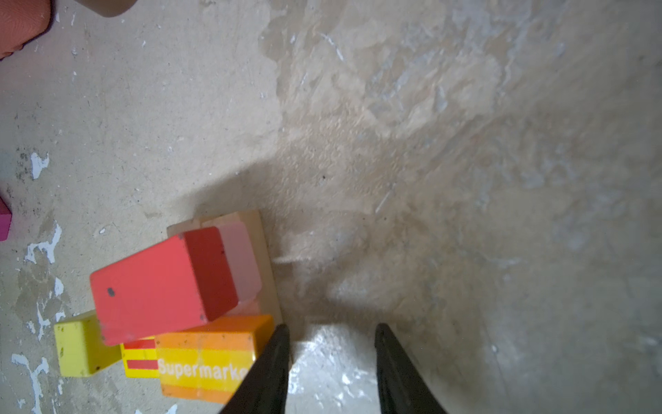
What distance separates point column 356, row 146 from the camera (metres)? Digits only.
0.101
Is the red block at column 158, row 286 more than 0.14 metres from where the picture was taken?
no
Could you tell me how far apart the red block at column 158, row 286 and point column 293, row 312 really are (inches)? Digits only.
2.3
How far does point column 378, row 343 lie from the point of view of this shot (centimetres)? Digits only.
8.4
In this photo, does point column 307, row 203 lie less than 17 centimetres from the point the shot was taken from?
yes
